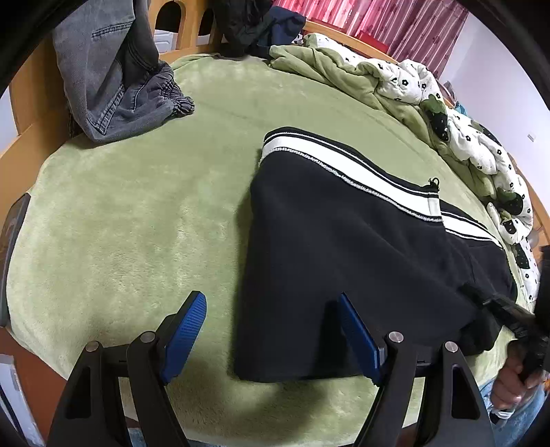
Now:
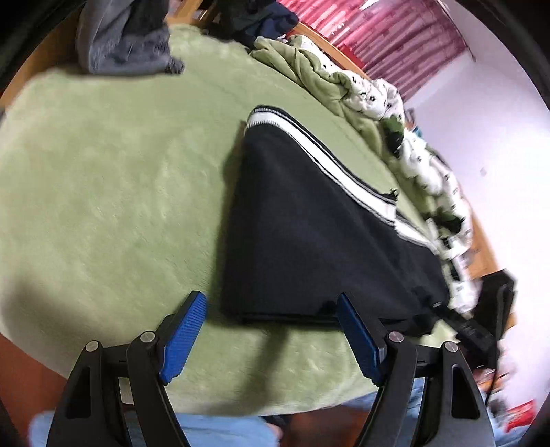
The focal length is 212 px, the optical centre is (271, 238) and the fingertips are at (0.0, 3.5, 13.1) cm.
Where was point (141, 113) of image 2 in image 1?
[153, 173]
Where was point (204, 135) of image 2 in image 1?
[219, 179]
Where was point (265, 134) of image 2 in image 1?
[278, 162]
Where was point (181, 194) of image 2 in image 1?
[197, 255]
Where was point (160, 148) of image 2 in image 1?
[173, 208]
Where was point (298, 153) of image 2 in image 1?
[317, 172]
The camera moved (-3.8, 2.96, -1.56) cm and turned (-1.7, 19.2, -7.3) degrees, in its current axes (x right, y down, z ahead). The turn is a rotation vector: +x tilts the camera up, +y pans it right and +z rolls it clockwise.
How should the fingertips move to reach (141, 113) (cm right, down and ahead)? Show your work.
In image 1: (153, 173)
Lens distortion: too large to triangulate
Depth ≈ 14.4 cm
Right of the camera ≈ -12.2 cm
Down from the camera ≈ -11.7 cm
From the fingertips = (right, down, depth) - fingertips = (-12.2, -11.7, 14.4) - (0.0, 3.5, 13.1) = (-12.2, -15.2, 1.3) cm
Between the fingers? no
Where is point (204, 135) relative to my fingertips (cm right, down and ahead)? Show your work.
In image 1: (219, 179)
Lens distortion: too large to triangulate
Depth ≈ 18.8 cm
Right of the camera ≈ -6.8 cm
Down from the camera ≈ -10.4 cm
From the fingertips = (right, down, depth) - fingertips = (-6.8, -10.4, 18.8) - (0.0, 3.5, 13.1) = (-6.8, -13.9, 5.7) cm
Between the fingers? no
